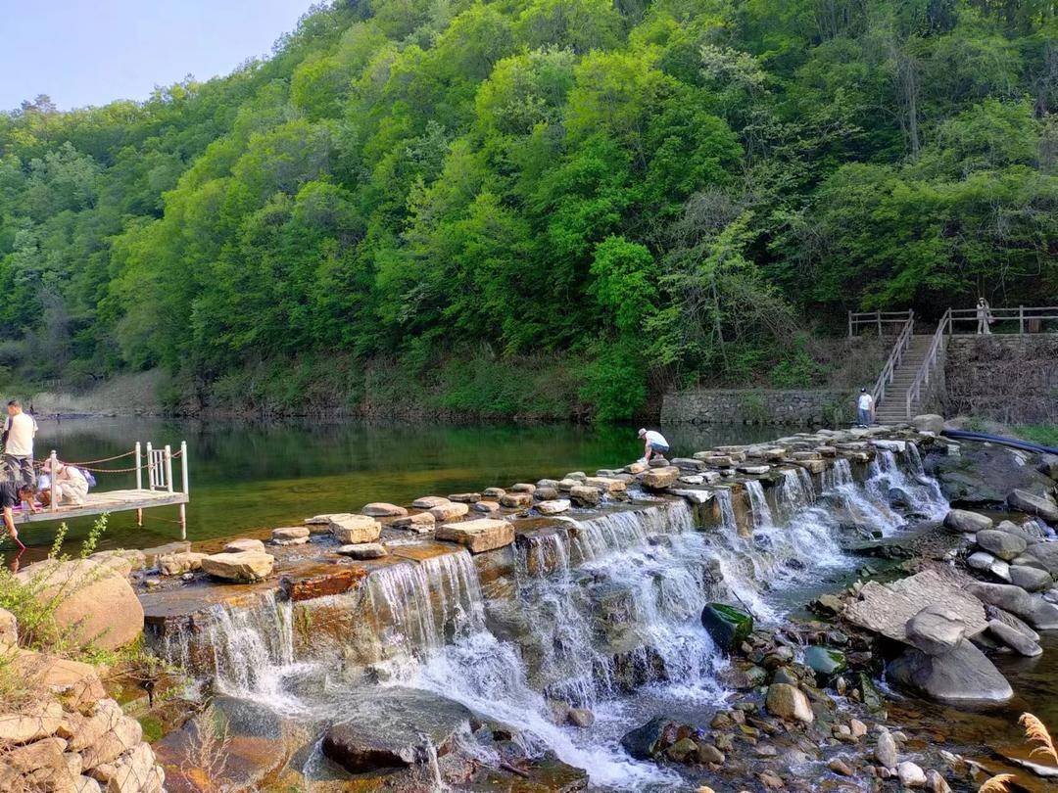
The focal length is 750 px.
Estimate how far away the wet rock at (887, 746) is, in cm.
605.3
